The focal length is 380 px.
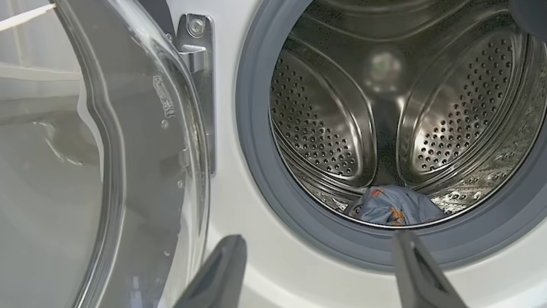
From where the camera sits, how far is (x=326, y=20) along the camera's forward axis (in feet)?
1.981

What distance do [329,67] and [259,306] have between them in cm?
39.9

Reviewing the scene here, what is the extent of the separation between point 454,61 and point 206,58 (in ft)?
1.475

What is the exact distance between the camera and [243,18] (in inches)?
12.27

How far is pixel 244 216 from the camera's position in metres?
0.382

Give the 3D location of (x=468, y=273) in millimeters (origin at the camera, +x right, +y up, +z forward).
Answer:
(205, -127, 371)

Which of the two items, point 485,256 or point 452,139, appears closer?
point 485,256

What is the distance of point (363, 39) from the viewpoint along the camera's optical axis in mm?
602

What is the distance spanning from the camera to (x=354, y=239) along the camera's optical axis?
38.8 centimetres

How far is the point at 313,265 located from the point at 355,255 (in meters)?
0.046

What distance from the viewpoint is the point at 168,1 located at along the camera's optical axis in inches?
12.29

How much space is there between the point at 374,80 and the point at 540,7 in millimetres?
337

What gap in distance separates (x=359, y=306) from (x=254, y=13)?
12.47 inches

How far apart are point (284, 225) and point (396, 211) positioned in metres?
0.158

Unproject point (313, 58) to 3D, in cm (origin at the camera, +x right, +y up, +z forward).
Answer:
(6.5, 15.6, 63.2)

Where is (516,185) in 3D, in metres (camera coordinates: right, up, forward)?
(0.248, -0.032, 0.357)

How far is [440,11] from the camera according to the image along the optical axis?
559 millimetres

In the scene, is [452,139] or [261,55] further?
[452,139]

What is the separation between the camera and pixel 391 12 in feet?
1.896

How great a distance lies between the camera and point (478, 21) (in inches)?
21.86

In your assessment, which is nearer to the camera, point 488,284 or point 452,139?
point 488,284
